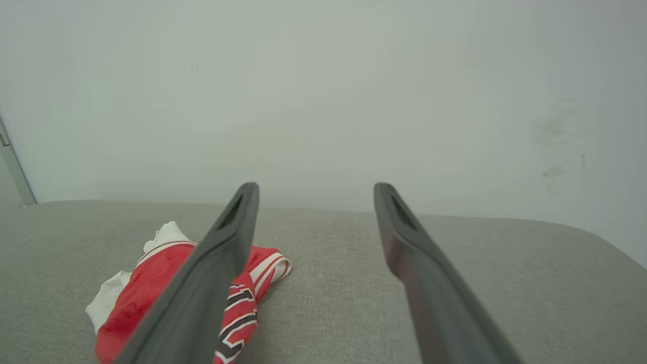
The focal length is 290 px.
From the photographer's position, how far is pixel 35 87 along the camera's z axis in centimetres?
69.4

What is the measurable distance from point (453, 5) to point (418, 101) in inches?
6.88

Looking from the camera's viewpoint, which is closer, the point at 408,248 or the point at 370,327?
the point at 408,248

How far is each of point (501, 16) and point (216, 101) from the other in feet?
1.917

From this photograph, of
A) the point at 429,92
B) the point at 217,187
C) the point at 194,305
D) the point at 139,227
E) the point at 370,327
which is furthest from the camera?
the point at 217,187

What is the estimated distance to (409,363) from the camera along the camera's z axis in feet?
0.780

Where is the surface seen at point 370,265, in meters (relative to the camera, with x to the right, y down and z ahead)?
(0.055, 0.100, 0.347)

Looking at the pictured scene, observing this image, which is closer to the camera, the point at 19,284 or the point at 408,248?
the point at 408,248

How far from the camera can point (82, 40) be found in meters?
0.629

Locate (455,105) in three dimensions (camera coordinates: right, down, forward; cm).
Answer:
(25.8, -15.2, 56.7)

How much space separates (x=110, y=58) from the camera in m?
0.635

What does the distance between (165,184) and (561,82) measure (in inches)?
35.65

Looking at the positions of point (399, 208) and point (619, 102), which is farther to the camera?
point (619, 102)

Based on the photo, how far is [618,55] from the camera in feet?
1.611

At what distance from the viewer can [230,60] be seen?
0.599 metres

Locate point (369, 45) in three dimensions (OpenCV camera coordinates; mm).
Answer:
(88, -265, 550)

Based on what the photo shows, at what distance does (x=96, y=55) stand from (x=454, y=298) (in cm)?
87.3

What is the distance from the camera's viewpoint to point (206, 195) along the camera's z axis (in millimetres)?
732

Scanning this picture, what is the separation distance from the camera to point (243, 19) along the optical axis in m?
0.565

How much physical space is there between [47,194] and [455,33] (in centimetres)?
118.7

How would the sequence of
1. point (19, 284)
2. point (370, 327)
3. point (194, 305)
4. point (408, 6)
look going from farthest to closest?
point (408, 6) → point (19, 284) → point (370, 327) → point (194, 305)

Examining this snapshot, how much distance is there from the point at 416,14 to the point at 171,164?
2.130 feet

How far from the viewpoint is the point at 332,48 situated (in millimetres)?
560
